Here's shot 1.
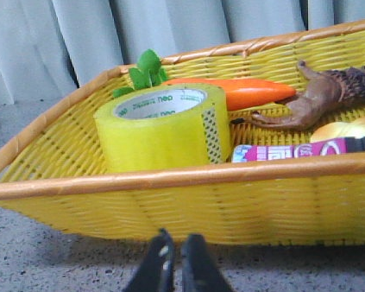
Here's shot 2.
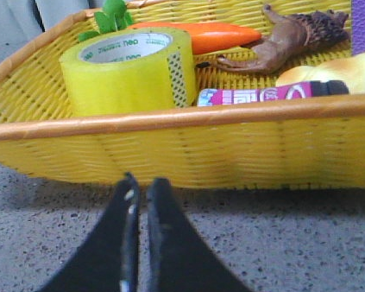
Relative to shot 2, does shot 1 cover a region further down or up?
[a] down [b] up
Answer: b
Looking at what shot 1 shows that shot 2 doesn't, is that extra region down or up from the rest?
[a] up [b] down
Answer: a
